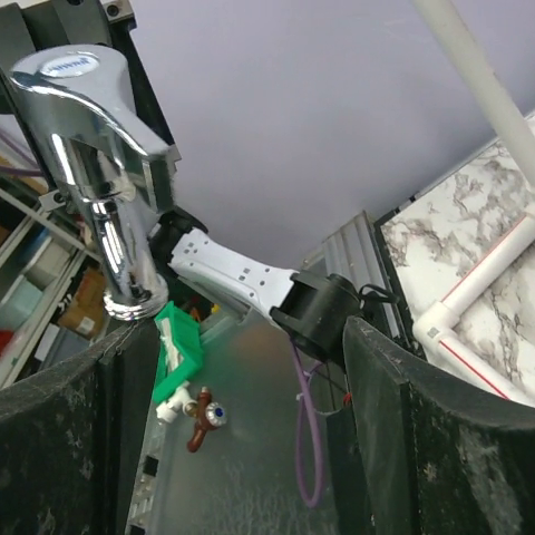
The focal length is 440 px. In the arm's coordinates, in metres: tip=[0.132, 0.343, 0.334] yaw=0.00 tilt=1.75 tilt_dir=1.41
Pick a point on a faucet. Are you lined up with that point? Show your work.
Faucet: pixel (97, 166)
Going straight down, the gripper lands at: (249, 327)
Offset right in the picture ≈ 0.010 m (measured in the arm's xy plane; from this camera angle, the point appears left of the landing spot)
Offset up in the picture ≈ 0.004 m
Picture right, in the arm's axes = (cos(yaw), sin(yaw)) = (cos(0.00), sin(0.00)) = (1.000, 0.000)
Picture up, in the arm's axes = (-sin(yaw), cos(yaw)) = (0.000, 1.000)
Move = offset right × picture right + offset up × picture up = 0.010 × (1.000, 0.000) + 0.004 × (0.000, 1.000) = (0.010, 0.004) m
New position = tip + move = (0.132, 0.343) + (0.010, 0.004) = (0.142, 0.347) m
Distance to move = √(0.010² + 0.004²) = 0.011 m
Lined up (within 0.02 m)? 0.011 < 0.02, so yes
